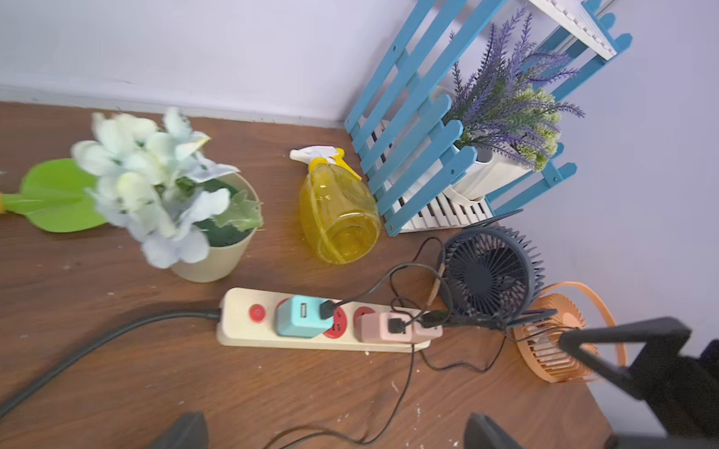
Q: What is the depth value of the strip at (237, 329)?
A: 0.264 meters
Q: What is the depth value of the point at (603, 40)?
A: 0.479 meters
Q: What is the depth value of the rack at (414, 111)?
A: 0.429 meters
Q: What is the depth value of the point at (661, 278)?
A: 0.551 meters
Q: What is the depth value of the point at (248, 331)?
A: 0.269 meters
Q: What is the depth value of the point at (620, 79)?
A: 0.590 meters
